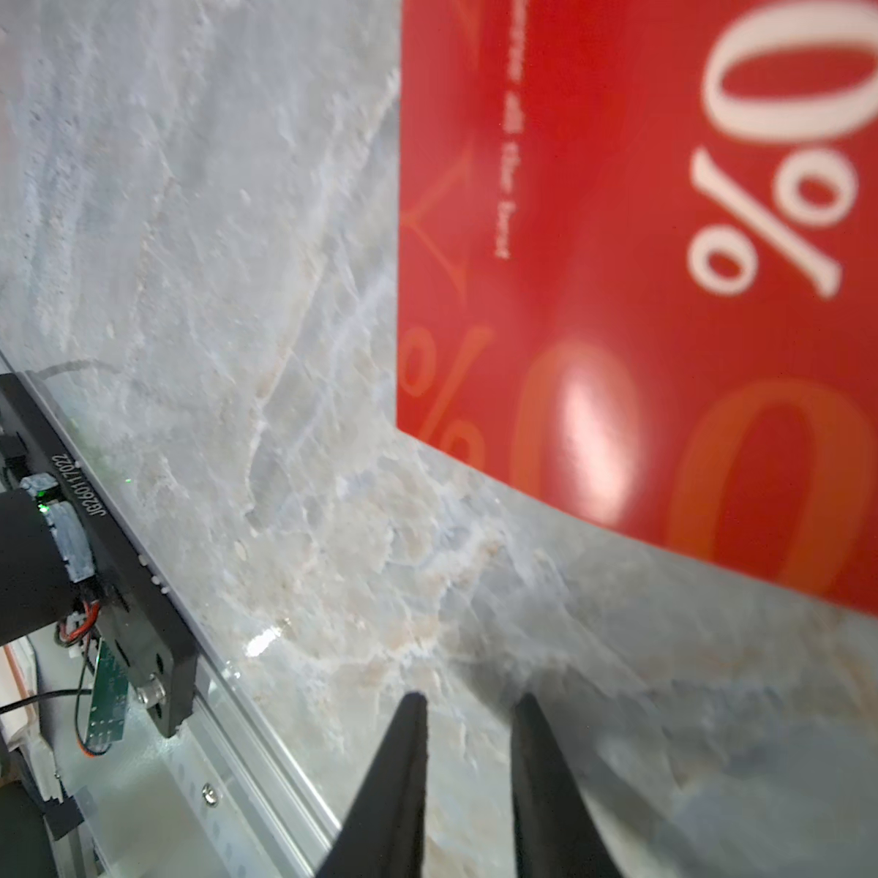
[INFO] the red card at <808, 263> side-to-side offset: 3.5cm right.
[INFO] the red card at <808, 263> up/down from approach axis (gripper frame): 8.0cm up.
